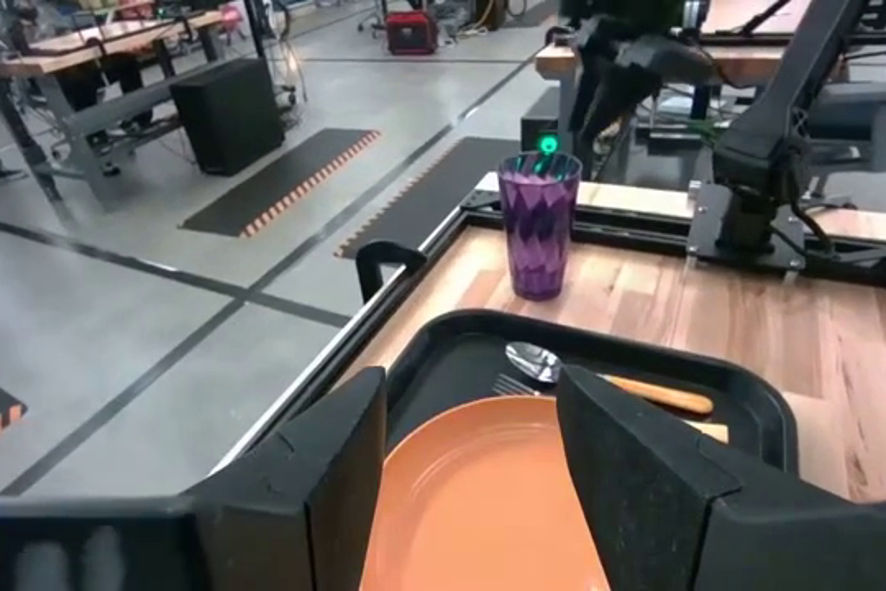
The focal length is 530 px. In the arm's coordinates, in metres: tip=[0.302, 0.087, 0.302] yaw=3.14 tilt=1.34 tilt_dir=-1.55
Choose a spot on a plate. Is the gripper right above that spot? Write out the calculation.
Plate: at (474, 509)
Spot straight below the gripper: below the image
Offset right in the image ≈ -0.007 m
Offset up in the image ≈ 0.179 m
Image right, in the arm's axes = (cos(yaw), sin(yaw)) = (cos(3.14), sin(3.14)) = (-1.000, 0.002)
Image up, in the arm's axes = (-sin(yaw), cos(yaw)) = (-0.002, -1.000)
Move = offset right × image right + offset up × image up = -0.007 × (-1.000, 0.002) + 0.179 × (-0.002, -1.000) = (0.007, -0.179) m
Target = tip + move = (0.302, 0.087) + (0.007, -0.179) = (0.309, -0.092) m
Distance to move = √(0.007² + (-0.179)²) = 0.179 m
Lined up (within 0.02 m)? 0.179 ≥ 0.02, so no
